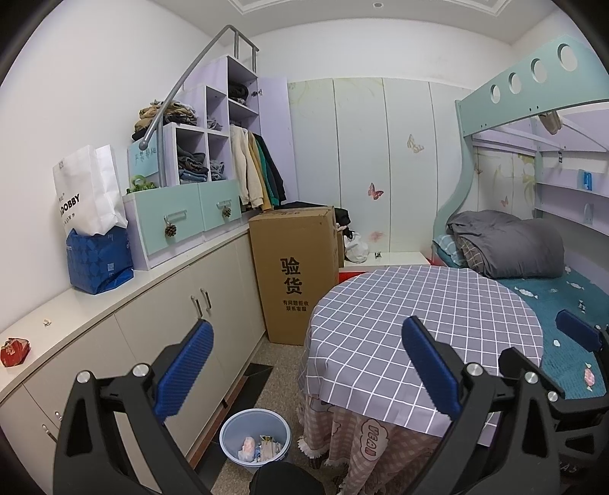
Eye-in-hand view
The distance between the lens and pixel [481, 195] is 1.506 m.
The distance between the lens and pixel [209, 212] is 1.083 m.
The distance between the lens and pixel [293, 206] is 1.683 m.
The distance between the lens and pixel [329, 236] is 1.195 m.
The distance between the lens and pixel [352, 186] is 1.755 m.
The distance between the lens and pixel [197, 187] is 0.975 m.
